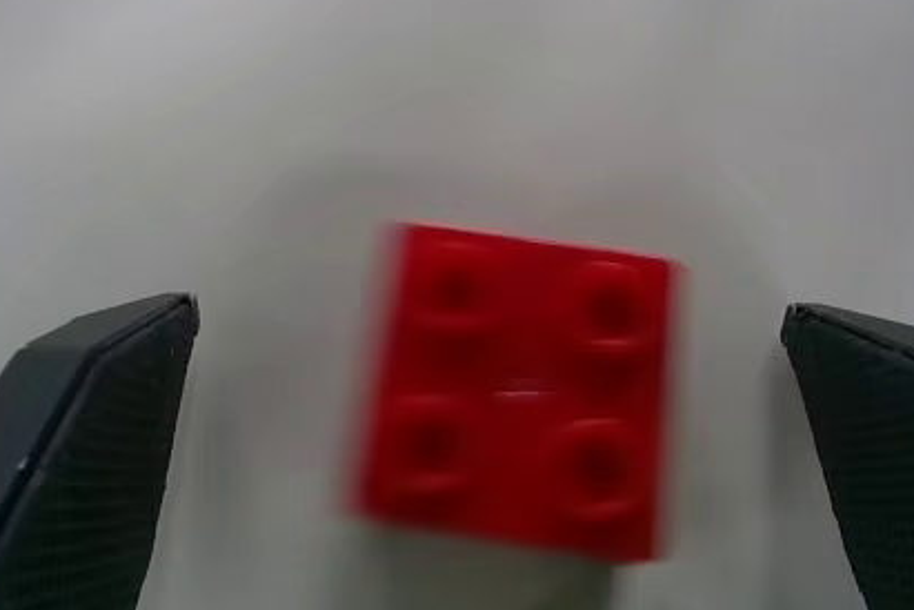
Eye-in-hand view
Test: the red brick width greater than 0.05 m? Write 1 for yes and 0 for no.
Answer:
0
